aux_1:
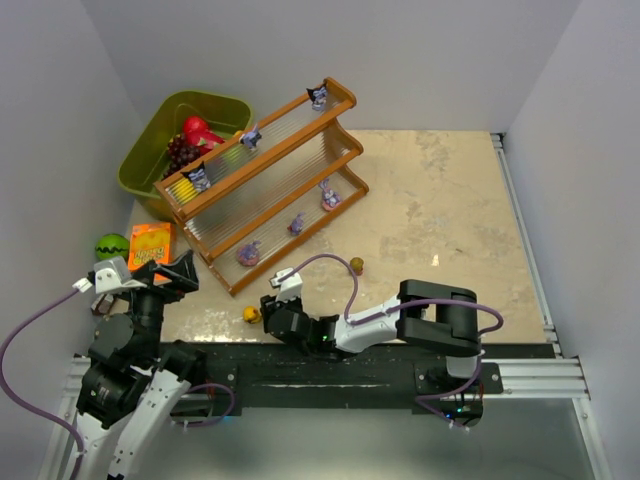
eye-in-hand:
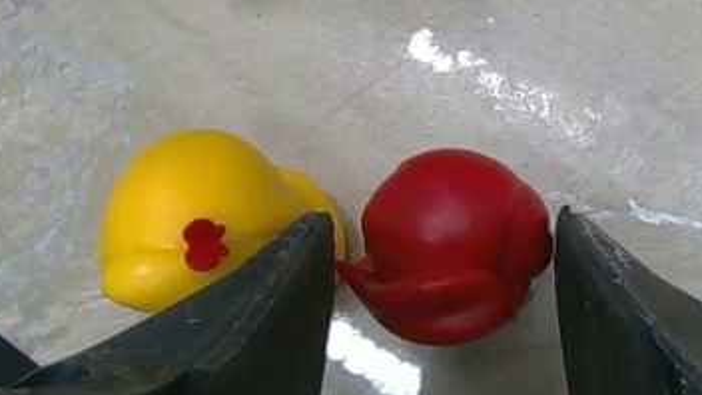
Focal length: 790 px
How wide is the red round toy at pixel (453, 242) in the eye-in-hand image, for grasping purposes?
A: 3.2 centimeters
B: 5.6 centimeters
A
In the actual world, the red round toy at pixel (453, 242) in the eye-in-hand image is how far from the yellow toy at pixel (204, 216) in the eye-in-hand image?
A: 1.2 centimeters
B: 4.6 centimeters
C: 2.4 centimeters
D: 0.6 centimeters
B
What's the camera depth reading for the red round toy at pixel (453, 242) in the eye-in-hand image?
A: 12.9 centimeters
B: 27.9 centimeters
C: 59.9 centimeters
A
